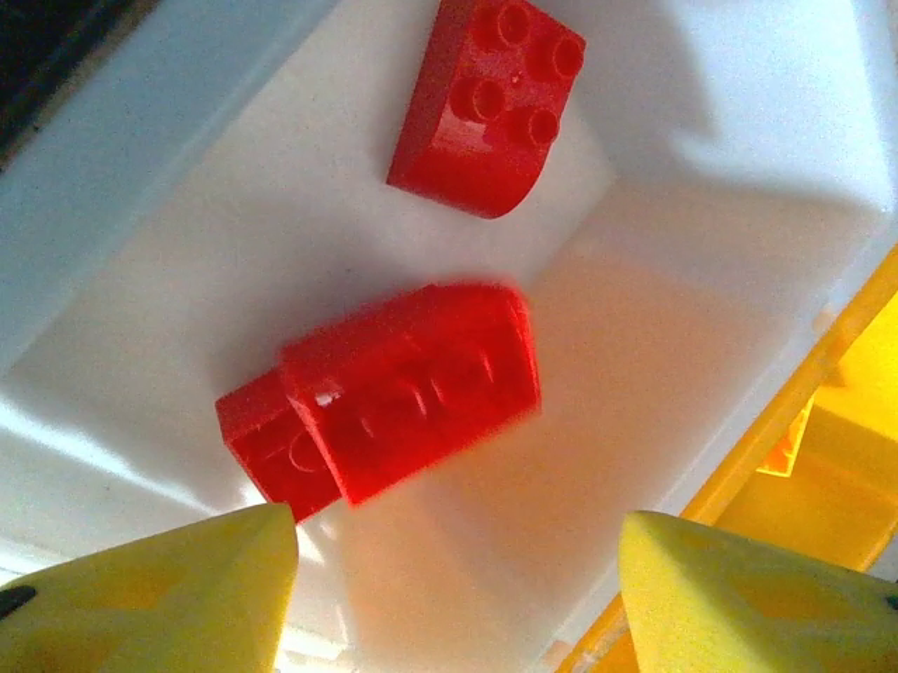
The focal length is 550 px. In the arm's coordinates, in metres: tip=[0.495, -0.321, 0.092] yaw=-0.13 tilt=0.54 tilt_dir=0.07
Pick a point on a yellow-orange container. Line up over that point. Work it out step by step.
Yellow-orange container: at (842, 463)
Going straight down, the gripper lands at: (375, 436)
Gap right in the picture: about 0.169 m
Gap up in the picture: about -0.050 m
Picture right, in the arm's axes = (cos(yaw), sin(yaw)) = (cos(-0.13), sin(-0.13)) = (0.992, -0.130)
Picture up, in the arm's axes = (-sin(yaw), cos(yaw)) = (0.130, 0.992)
Move = gap right * picture right + gap up * picture up = 0.169 * (0.992, -0.130) + (-0.050) * (0.130, 0.992) = (0.161, -0.072) m
Target = tip + move = (0.495, -0.321) + (0.161, -0.072) = (0.656, -0.393) m
Distance to move = sqrt(0.161^2 + (-0.072)^2) = 0.176 m
Already lined up (within 0.02 m)? 0.176 >= 0.02, so no
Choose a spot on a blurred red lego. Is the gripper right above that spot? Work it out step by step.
Blurred red lego: at (407, 386)
Going straight down, the gripper lands at: (375, 436)
Gap right in the picture: about 0.009 m
Gap up in the picture: about 0.010 m
Picture right, in the arm's axes = (cos(yaw), sin(yaw)) = (cos(-0.13), sin(-0.13)) = (0.992, -0.130)
Picture up, in the arm's axes = (-sin(yaw), cos(yaw)) = (0.130, 0.992)
Move = gap right * picture right + gap up * picture up = 0.009 * (0.992, -0.130) + 0.010 * (0.130, 0.992) = (0.010, 0.009) m
Target = tip + move = (0.495, -0.321) + (0.010, 0.009) = (0.505, -0.312) m
Distance to move = sqrt(0.010^2 + 0.009^2) = 0.013 m
Lined up (within 0.02 m)? 0.013 < 0.02, so yes
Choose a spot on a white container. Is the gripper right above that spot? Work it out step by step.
White container: at (674, 254)
Going straight down, the gripper lands at: (375, 436)
Gap right in the picture: about 0.083 m
Gap up in the picture: about 0.033 m
Picture right, in the arm's axes = (cos(yaw), sin(yaw)) = (cos(-0.13), sin(-0.13)) = (0.992, -0.130)
Picture up, in the arm's axes = (-sin(yaw), cos(yaw)) = (0.130, 0.992)
Move = gap right * picture right + gap up * picture up = 0.083 * (0.992, -0.130) + 0.033 * (0.130, 0.992) = (0.087, 0.022) m
Target = tip + move = (0.495, -0.321) + (0.087, 0.022) = (0.582, -0.299) m
Distance to move = sqrt(0.087^2 + 0.022^2) = 0.090 m
Lined up (within 0.02 m)? 0.090 >= 0.02, so no
